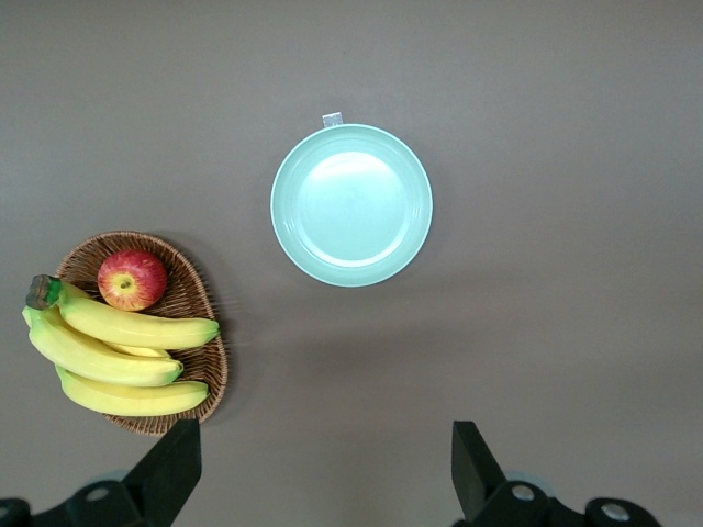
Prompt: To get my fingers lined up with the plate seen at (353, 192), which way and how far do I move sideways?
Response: right by 0.7 centimeters

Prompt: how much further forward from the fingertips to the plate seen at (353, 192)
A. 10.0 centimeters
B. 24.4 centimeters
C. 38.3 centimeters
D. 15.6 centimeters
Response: C

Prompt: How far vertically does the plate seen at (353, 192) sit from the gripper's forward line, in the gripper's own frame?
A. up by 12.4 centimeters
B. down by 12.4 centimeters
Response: A

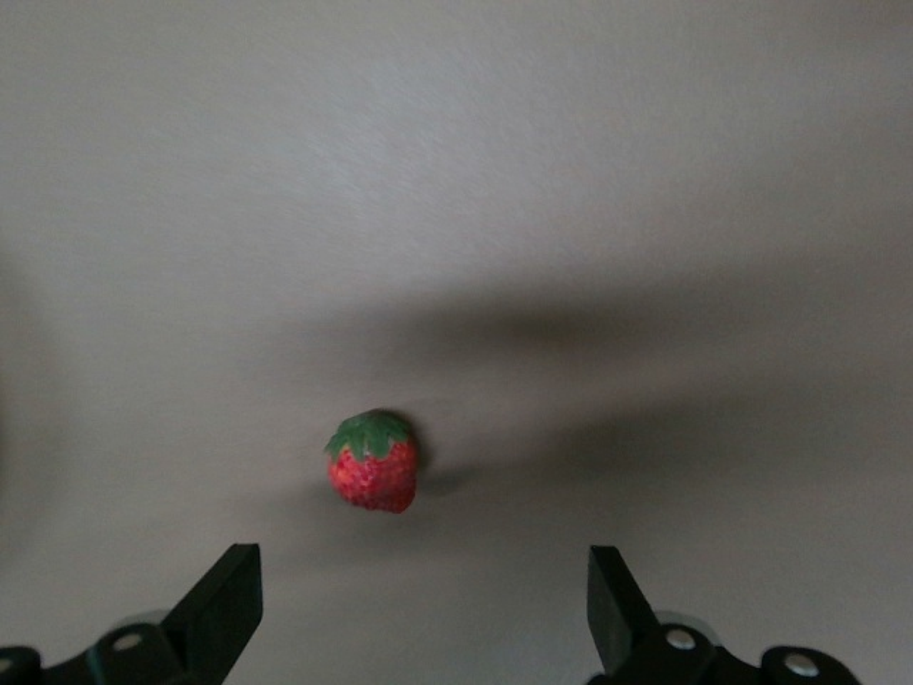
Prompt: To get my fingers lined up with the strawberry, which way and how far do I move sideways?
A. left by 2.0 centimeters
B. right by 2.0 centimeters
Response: A

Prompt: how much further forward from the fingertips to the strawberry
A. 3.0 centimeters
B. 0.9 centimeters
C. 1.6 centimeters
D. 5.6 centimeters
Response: A

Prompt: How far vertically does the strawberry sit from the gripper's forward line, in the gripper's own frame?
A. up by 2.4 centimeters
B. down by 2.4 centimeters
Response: A

